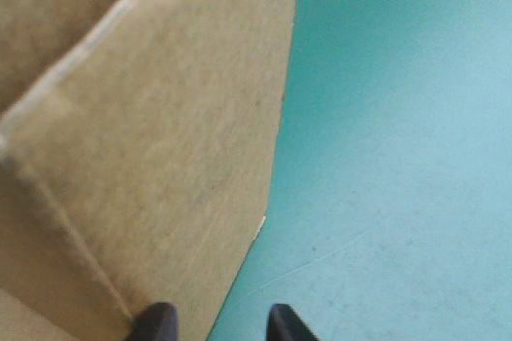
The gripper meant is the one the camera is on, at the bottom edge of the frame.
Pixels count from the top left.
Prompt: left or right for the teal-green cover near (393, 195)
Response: Right.

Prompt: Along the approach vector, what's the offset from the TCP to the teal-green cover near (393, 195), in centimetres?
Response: 13.5 cm.

